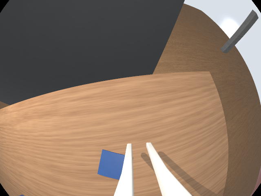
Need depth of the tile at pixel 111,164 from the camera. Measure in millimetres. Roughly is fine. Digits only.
123
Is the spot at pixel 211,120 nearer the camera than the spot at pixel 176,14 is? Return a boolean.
True
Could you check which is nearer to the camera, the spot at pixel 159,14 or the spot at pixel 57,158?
spot at pixel 57,158
